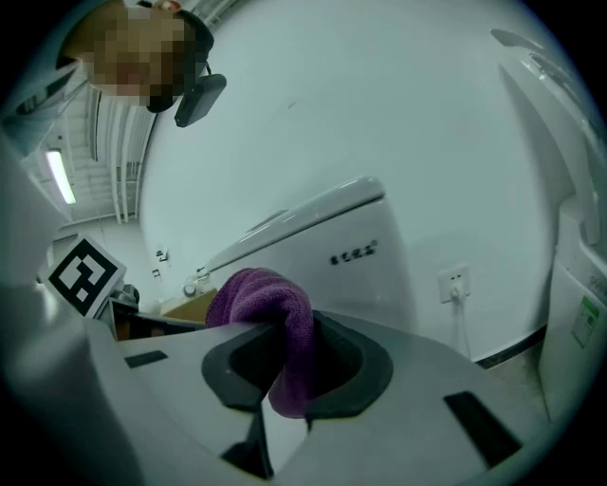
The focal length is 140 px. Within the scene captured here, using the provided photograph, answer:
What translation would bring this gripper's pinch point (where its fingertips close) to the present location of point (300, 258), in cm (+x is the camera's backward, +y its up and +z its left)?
(-5.4, 3.2, -0.6)

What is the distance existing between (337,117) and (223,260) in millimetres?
419

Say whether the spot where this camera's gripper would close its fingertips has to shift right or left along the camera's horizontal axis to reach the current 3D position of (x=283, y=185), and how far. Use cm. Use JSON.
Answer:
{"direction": "left", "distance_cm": 4.5}

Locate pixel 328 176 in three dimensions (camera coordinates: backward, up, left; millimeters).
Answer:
(-330, 159, -68)

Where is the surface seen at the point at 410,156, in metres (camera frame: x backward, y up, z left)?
(-0.235, 0.181, -0.234)

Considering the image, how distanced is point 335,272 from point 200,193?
772 millimetres

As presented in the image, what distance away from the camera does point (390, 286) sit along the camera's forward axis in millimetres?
124

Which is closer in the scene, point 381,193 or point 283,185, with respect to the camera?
point 381,193

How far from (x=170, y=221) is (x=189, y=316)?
1092mm

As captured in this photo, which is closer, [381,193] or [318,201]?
[381,193]

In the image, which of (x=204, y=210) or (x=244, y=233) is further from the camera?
(x=204, y=210)

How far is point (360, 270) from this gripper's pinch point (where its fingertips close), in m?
0.075

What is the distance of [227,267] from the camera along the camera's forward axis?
0.231 m

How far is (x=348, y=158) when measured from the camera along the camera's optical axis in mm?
300

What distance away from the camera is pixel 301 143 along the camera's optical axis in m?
0.345

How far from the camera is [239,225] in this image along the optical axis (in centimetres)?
51.3

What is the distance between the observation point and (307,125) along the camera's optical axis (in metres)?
0.326

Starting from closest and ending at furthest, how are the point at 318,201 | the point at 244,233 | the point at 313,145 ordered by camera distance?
1. the point at 318,201
2. the point at 313,145
3. the point at 244,233

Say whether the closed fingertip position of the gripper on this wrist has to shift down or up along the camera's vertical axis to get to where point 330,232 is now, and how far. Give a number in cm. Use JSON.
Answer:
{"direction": "up", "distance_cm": 6.1}

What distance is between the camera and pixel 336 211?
0.131m

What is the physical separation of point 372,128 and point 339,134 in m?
0.081

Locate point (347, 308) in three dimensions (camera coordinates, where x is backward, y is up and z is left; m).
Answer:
(-0.149, -0.077, -0.053)

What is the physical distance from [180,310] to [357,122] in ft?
2.107

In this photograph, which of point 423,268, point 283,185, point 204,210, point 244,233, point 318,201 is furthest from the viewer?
point 204,210

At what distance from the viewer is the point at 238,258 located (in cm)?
21.1

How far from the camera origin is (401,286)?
11.9 cm

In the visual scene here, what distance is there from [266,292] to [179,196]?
3.575 ft
